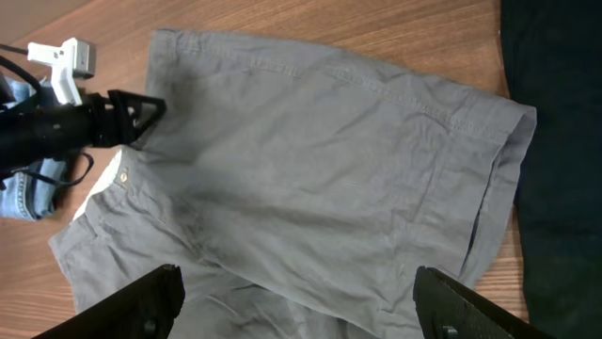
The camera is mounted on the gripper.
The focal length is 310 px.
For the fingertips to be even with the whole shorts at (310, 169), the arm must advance 11 inches.
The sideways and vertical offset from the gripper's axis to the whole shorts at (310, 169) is 1 inch right and 3 inches down.
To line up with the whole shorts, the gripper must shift right.
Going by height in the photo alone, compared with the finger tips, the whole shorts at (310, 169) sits higher.
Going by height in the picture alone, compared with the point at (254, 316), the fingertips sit higher.
